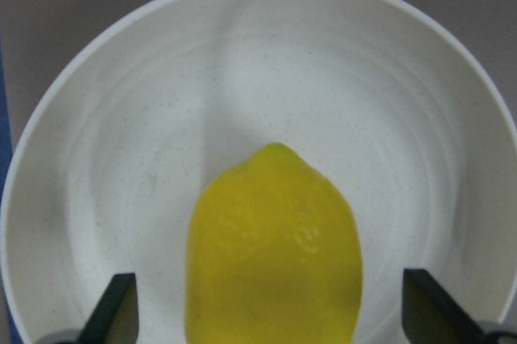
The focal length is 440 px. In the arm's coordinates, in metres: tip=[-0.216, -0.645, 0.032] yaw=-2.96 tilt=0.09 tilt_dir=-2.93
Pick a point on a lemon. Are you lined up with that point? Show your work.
Lemon: pixel (275, 260)
Where the gripper would land: (266, 280)
Error right in the image ≈ -0.002 m
Error up in the image ≈ 0.021 m
Image right, in the arm's axes = (cos(yaw), sin(yaw)) = (cos(-2.96), sin(-2.96)) = (-0.984, -0.181)
Image up, in the arm's axes = (-sin(yaw), cos(yaw)) = (0.181, -0.984)
Move = error right · image right + error up · image up = -0.002 · (-0.984, -0.181) + 0.021 · (0.181, -0.984) = (0.006, -0.020) m
Goal = tip + move = (-0.216, -0.645) + (0.006, -0.020) = (-0.210, -0.665) m
Length of the move = √(0.006² + (-0.020)²) = 0.021 m
Lined up (within 0.02 m)? 0.021 ≥ 0.02, so no
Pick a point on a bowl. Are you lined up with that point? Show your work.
Bowl: pixel (317, 63)
Where the gripper would land: (266, 280)
Error right in the image ≈ 0.025 m
Error up in the image ≈ 0.080 m
Image right, in the arm's axes = (cos(yaw), sin(yaw)) = (cos(-2.96), sin(-2.96)) = (-0.984, -0.181)
Image up, in the arm's axes = (-sin(yaw), cos(yaw)) = (0.181, -0.984)
Move = error right · image right + error up · image up = 0.025 · (-0.984, -0.181) + 0.080 · (0.181, -0.984) = (-0.010, -0.083) m
Goal = tip + move = (-0.216, -0.645) + (-0.010, -0.083) = (-0.226, -0.728) m
Length of the move = √((-0.010)² + (-0.083)²) = 0.084 m
Lined up (within 0.02 m)? 0.084 ≥ 0.02, so no
